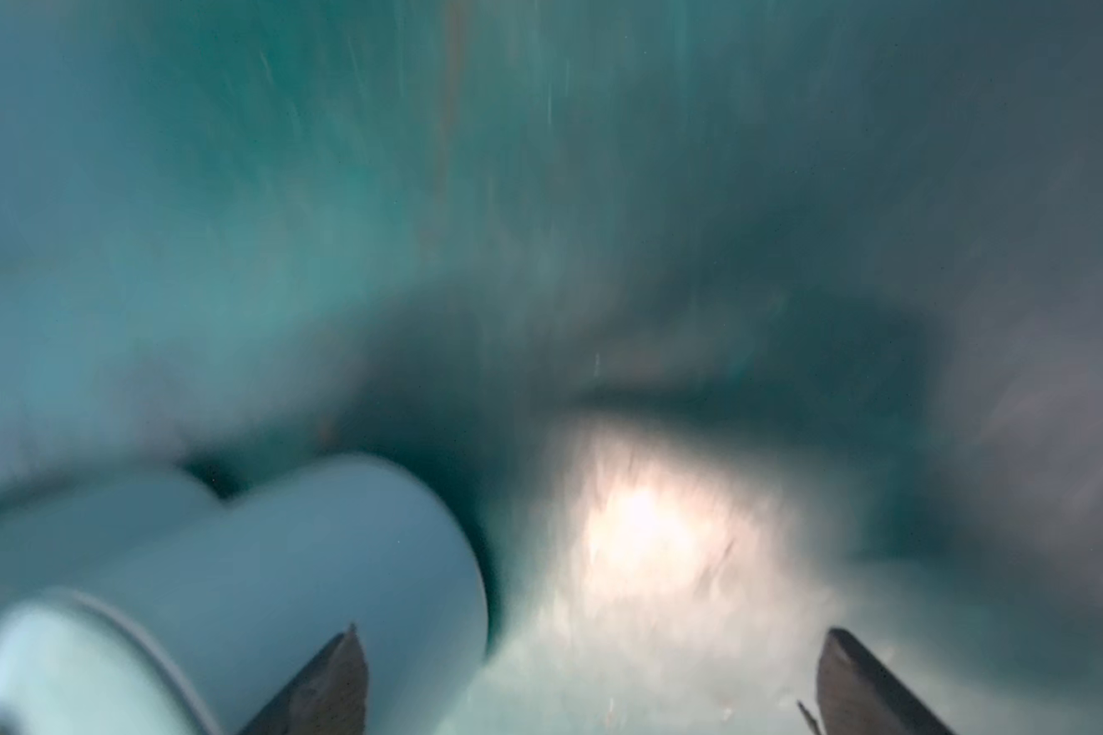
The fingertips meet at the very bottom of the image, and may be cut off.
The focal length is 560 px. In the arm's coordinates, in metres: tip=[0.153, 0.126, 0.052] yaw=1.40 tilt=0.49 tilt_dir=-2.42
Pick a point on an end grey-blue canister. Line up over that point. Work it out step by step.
End grey-blue canister: at (301, 560)
Spot straight below the gripper: (658, 537)
Gap right in the image: about -0.070 m
Gap up in the image: about 0.001 m
Image right, in the arm's axes = (cos(yaw), sin(yaw)) = (cos(1.40), sin(1.40)) = (0.170, 0.985)
Image up, in the arm's axes = (-sin(yaw), cos(yaw)) = (-0.985, 0.170)
Move = gap right * image right + gap up * image up = -0.070 * (0.170, 0.985) + 0.001 * (-0.985, 0.170) = (-0.013, -0.069) m
New position = tip + move = (0.153, 0.126) + (-0.013, -0.069) = (0.140, 0.057) m
Distance to move = sqrt((-0.013)^2 + (-0.069)^2) = 0.070 m
Lined up already (within 0.02 m)? 0.070 >= 0.02, so no
